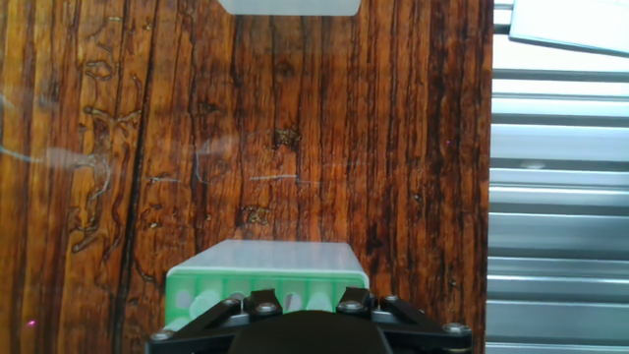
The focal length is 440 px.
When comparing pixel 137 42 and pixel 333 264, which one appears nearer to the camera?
pixel 333 264

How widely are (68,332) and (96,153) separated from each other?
16.7 cm

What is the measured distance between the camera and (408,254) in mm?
403

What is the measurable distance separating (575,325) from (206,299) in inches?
13.18

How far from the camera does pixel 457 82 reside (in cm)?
40.0

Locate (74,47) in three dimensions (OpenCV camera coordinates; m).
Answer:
(-0.222, -0.114, 0.407)

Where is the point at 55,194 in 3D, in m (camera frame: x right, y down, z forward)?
(-0.240, 0.020, 0.409)

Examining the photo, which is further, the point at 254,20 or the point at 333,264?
the point at 254,20

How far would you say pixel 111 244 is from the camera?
1.339ft

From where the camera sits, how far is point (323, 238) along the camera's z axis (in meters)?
0.405

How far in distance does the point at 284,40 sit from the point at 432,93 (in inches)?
5.61

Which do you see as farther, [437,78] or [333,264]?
[437,78]

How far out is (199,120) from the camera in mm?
406

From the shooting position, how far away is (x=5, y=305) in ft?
1.347

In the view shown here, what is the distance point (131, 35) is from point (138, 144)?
0.098m

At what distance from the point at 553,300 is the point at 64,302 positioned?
44.6 cm

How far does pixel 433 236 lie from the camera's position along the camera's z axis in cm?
40.2

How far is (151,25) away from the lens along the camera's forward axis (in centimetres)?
40.6

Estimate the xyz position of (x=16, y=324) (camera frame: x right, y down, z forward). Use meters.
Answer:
(-0.279, 0.140, 0.411)

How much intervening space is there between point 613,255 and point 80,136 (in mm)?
496

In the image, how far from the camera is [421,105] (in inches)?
15.80
